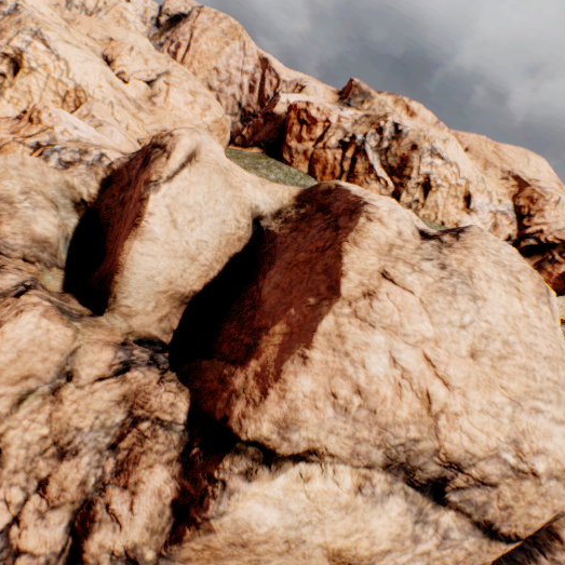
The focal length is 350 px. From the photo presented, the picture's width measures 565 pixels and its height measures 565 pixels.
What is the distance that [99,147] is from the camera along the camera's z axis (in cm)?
2454

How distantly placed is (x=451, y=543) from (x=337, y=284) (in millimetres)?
2106

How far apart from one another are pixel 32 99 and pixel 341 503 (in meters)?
46.5

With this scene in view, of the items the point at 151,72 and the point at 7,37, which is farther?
the point at 151,72

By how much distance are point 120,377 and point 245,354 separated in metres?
1.31

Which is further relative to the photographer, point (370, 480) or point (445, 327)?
point (445, 327)

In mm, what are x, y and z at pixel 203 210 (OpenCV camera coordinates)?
(-1073, -1003, 4673)

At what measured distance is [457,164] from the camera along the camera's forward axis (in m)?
54.4

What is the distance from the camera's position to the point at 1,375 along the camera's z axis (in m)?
2.94

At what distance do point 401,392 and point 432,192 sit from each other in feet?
193

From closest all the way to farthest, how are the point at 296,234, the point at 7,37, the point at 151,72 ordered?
1. the point at 296,234
2. the point at 7,37
3. the point at 151,72

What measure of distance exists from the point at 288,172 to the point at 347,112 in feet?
48.8

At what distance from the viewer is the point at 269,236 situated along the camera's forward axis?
5018 millimetres

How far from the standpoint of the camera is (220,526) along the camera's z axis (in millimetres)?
2329

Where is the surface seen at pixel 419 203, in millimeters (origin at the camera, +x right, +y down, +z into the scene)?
(22295, -12942, 55287)

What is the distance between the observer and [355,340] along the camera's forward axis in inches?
110

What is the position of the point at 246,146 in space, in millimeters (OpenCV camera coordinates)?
(-7110, -27595, 68087)

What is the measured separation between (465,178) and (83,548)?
210 feet

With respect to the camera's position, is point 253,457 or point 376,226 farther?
point 376,226

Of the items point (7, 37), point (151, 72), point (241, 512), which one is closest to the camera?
point (241, 512)

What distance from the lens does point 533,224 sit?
5739 centimetres

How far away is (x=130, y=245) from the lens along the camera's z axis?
13.5 feet

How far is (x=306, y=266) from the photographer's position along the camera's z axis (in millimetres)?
3632
